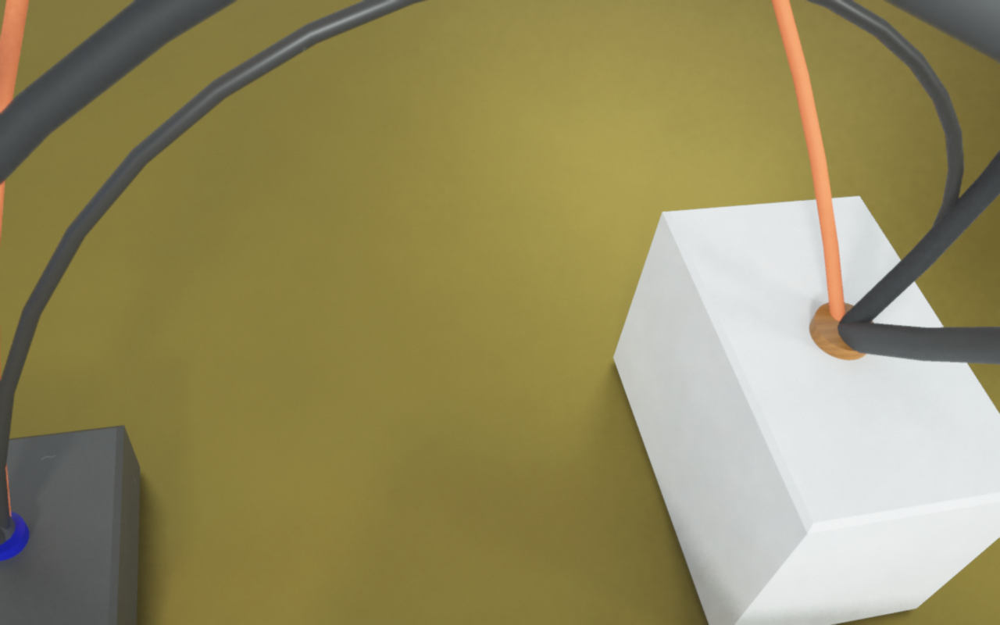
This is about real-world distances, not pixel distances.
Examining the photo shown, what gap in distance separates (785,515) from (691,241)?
0.334 feet

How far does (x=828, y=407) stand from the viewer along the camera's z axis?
0.285 meters

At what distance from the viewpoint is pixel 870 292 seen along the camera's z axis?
292 millimetres

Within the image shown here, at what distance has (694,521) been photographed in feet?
1.102

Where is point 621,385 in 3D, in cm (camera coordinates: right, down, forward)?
(5.2, 3.1, 39.8)

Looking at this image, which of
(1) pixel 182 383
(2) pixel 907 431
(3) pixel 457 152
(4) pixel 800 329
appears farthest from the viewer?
(3) pixel 457 152

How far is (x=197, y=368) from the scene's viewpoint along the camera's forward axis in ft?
1.247

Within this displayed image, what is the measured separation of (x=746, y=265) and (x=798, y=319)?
0.088ft

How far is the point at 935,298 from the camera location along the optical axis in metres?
0.451

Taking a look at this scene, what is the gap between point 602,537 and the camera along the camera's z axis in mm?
352

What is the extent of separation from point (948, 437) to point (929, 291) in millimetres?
191

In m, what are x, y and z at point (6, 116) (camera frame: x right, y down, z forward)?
(-0.076, -0.030, 0.144)

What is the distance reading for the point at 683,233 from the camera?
0.328 meters

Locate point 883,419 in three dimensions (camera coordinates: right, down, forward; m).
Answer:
(0.118, 0.033, 0.285)

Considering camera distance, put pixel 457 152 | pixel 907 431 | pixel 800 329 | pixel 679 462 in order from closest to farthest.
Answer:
1. pixel 907 431
2. pixel 800 329
3. pixel 679 462
4. pixel 457 152

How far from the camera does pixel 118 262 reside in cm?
41.1

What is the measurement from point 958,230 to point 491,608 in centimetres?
19.7

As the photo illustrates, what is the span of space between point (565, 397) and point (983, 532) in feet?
0.533

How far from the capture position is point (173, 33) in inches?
5.42

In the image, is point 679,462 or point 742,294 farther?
point 679,462

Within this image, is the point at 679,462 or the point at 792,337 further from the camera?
the point at 679,462

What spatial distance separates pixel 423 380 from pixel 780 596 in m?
0.164
